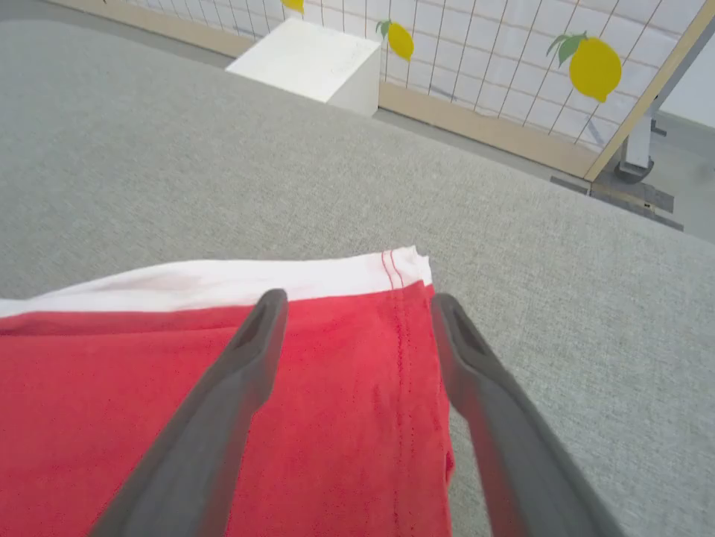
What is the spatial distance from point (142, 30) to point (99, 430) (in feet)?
4.099

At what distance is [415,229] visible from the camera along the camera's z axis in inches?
8.33

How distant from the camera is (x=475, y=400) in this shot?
0.076 metres

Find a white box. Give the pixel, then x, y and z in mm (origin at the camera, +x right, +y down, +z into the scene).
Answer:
[309,59], at (-89, -389, 677)

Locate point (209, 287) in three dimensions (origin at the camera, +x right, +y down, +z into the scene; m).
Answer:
(-0.071, 0.009, 0.174)

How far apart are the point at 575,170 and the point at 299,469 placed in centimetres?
76.4

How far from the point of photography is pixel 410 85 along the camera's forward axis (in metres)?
0.740

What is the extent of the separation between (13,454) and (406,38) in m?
0.762

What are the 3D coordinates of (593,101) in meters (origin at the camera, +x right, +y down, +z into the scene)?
(0.384, -0.270, 0.599)

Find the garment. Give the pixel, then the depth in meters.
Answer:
(56, 418), 0.141 meters

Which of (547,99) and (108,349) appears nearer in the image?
(108,349)

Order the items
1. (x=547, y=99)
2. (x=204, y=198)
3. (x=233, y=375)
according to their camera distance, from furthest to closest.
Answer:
1. (x=547, y=99)
2. (x=204, y=198)
3. (x=233, y=375)

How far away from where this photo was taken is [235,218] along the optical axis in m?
0.210

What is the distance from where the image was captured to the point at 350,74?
65.5cm

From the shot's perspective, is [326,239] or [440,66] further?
[440,66]

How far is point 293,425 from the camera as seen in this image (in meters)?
0.145

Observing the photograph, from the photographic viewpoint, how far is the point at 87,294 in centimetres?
16.9

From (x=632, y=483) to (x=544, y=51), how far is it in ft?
2.085

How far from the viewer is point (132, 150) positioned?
0.782 feet
